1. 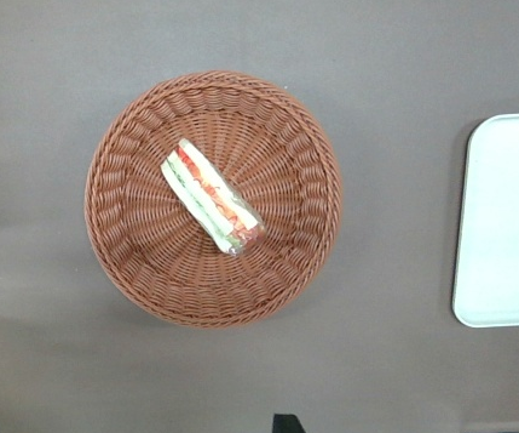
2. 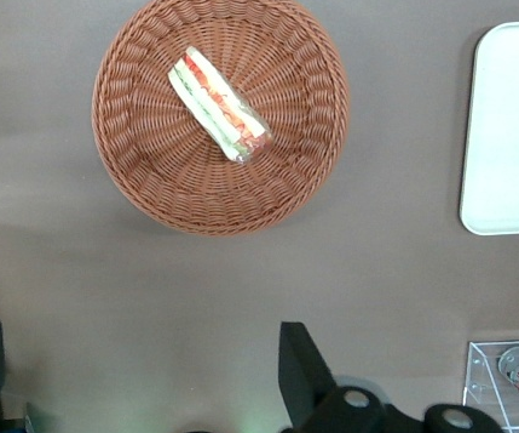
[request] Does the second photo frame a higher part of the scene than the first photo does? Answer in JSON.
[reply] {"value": "no"}
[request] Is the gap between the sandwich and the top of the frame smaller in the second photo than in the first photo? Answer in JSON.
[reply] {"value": "yes"}
